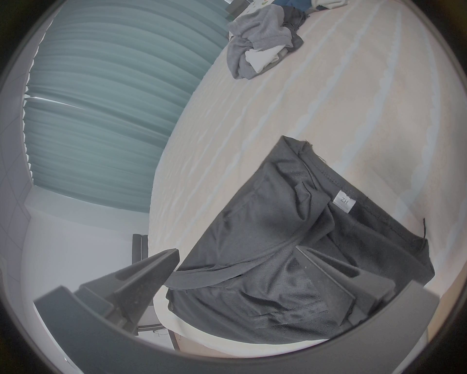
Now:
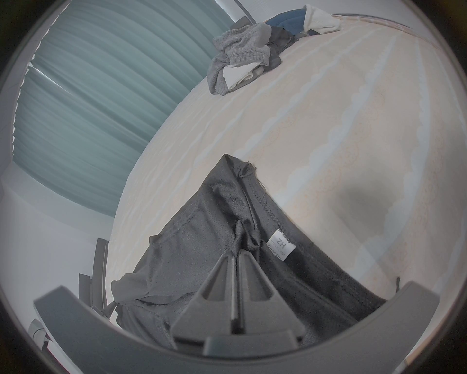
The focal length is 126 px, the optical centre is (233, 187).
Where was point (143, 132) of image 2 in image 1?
[161, 127]
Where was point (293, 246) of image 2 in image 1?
[354, 201]
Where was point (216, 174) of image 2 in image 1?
[277, 153]
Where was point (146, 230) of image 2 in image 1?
[197, 215]
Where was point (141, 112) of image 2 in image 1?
[156, 108]
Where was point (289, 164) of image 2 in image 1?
[339, 140]
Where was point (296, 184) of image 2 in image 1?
[348, 156]
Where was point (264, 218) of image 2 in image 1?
[328, 184]
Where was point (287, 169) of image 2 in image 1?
[339, 144]
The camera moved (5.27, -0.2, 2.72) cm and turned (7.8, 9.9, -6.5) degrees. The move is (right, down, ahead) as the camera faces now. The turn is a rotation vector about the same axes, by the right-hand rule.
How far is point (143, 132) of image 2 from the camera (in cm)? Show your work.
Same point in image 1: (161, 127)
Lens distortion: too large to triangulate
Depth by eye ~ 121.1 cm
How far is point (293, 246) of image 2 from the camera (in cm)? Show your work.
Same point in image 1: (354, 201)
Lens distortion: too large to triangulate
Depth by eye ~ 7.6 cm
